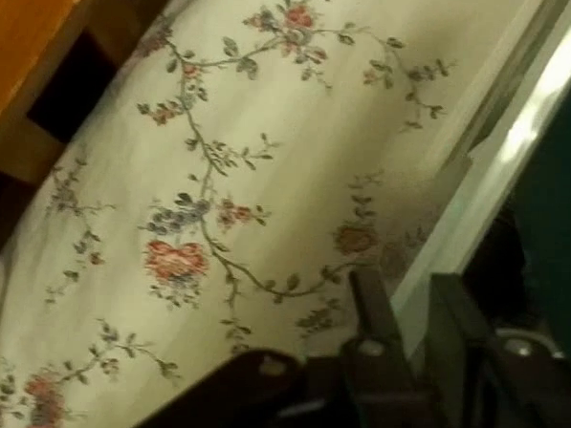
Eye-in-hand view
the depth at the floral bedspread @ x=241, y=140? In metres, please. The floral bedspread @ x=241, y=140 is at a depth of 0.455 metres.
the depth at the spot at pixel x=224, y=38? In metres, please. The spot at pixel x=224, y=38 is at a depth of 0.465 metres.
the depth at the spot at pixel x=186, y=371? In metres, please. The spot at pixel x=186, y=371 is at a depth of 0.434 metres.
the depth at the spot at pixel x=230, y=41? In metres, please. The spot at pixel x=230, y=41 is at a depth of 0.464 metres.
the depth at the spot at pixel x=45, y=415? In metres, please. The spot at pixel x=45, y=415 is at a depth of 0.432 metres.
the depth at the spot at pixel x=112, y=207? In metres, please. The spot at pixel x=112, y=207 is at a depth of 0.455 metres.
